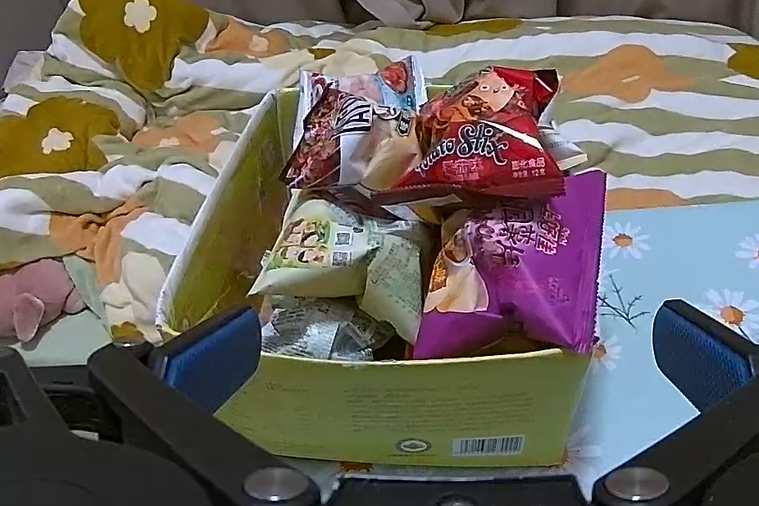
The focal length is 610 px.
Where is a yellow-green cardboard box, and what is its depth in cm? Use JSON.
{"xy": [506, 407], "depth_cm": 32.1}
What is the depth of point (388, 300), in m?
0.351
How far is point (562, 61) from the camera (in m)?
1.287
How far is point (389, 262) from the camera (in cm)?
35.1
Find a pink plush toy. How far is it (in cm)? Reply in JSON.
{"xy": [18, 300], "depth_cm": 68.5}
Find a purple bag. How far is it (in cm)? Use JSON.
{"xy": [510, 263], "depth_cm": 31.5}
